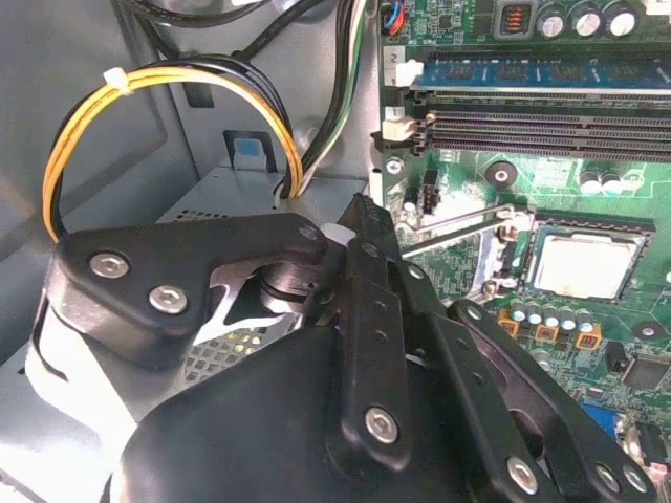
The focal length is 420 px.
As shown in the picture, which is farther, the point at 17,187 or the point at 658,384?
the point at 658,384

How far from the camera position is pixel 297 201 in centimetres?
19.3

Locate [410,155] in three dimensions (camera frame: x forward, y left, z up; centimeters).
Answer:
(17.6, -3.2, 3.9)

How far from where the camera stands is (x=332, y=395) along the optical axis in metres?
0.072

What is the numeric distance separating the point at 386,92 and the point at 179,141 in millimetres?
127

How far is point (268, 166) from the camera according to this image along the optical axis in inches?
8.55

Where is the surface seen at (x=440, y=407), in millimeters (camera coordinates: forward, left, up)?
(83, -21, -32)

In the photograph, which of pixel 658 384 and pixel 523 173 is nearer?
pixel 523 173

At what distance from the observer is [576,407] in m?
0.096

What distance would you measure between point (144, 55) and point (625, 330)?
26.1 centimetres

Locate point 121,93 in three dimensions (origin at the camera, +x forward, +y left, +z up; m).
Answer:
(0.120, 0.062, 0.045)

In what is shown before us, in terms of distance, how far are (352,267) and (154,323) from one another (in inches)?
2.15

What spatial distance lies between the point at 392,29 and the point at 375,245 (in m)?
0.072

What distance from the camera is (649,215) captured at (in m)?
0.159

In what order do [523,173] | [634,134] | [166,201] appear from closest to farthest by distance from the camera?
[634,134]
[523,173]
[166,201]

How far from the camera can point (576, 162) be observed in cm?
15.6

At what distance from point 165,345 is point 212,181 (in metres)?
0.159

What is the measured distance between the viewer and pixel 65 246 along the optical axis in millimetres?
72

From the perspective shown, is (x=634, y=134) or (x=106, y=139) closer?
(x=634, y=134)

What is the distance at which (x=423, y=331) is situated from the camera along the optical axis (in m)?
0.102

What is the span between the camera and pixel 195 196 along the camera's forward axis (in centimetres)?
20.7

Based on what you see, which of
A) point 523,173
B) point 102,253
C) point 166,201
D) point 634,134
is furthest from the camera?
point 166,201

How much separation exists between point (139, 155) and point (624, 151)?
20.0 centimetres
